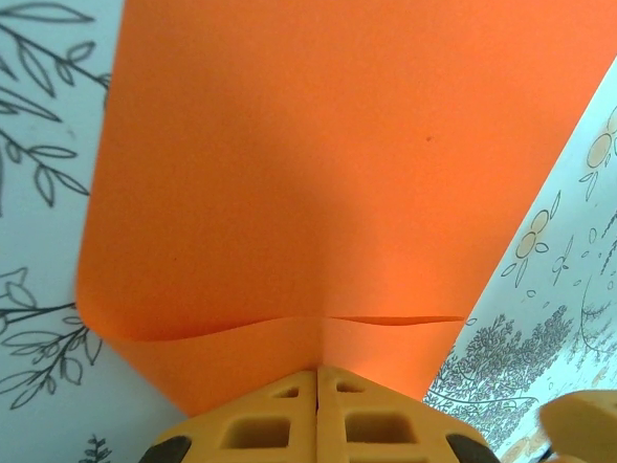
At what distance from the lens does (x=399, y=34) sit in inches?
2.63

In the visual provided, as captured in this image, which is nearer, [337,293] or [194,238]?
[194,238]

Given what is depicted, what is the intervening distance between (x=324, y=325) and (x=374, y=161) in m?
0.035

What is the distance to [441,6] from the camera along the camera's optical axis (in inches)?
2.73

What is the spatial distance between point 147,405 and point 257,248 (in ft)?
0.110

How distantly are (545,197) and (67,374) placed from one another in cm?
12.4

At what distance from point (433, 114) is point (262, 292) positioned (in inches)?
1.83

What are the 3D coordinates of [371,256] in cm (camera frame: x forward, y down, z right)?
(8.6, 0.5, 1.3)

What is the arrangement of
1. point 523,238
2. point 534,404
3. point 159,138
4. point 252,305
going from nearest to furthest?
point 159,138
point 252,305
point 523,238
point 534,404

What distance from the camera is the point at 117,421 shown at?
6.9cm

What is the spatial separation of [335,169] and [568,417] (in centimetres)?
10.2

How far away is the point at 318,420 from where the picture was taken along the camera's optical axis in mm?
67

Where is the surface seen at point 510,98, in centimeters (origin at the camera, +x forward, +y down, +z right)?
(9.0, -2.9, 4.4)

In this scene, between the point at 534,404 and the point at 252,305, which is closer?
the point at 252,305

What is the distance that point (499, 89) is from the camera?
0.284ft

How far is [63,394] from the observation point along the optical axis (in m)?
0.061

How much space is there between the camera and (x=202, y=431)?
65 mm

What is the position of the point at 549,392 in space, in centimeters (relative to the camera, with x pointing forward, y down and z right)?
(21.4, 8.4, 12.6)

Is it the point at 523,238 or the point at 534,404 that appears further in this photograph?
the point at 534,404

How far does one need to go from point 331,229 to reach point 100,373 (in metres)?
0.045

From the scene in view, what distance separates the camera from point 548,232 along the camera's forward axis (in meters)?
0.130

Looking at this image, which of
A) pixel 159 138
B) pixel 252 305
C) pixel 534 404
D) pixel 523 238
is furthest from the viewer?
pixel 534 404

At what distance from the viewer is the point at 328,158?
0.069 m
